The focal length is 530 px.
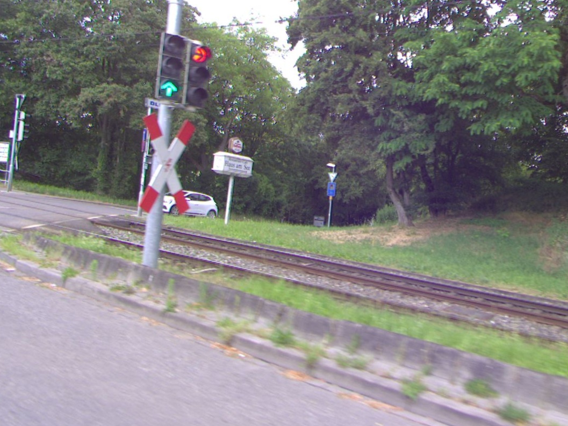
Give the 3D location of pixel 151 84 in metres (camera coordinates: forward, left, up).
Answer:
(31.19, 7.19, 6.92)

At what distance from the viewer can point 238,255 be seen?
46.3 ft

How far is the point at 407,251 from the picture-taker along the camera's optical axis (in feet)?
53.8

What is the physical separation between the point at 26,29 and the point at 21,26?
3.37 feet

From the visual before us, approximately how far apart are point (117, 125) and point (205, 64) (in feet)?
87.7

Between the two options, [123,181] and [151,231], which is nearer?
[151,231]

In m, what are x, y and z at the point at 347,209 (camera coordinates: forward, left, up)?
(54.84, -6.70, 0.40)

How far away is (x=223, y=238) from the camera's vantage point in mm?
17777

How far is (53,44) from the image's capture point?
3034 centimetres

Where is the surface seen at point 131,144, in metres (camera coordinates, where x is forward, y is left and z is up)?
(33.59, 8.84, 3.91)

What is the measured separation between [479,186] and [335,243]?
460 inches

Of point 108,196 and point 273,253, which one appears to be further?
point 108,196

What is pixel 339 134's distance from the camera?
21.6 m

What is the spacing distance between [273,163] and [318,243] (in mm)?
27899

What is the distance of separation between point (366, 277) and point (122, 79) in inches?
884

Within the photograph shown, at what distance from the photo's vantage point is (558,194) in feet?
70.8

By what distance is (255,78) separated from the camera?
129 feet

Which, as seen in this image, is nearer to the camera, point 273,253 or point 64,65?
point 273,253

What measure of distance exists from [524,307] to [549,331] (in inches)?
88.1

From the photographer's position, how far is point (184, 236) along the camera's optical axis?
1730 cm

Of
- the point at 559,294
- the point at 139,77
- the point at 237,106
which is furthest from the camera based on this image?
the point at 237,106

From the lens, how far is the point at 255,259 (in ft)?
45.1

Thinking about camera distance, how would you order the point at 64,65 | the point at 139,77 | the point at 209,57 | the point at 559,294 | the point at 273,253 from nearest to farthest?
the point at 209,57 < the point at 559,294 < the point at 273,253 < the point at 64,65 < the point at 139,77
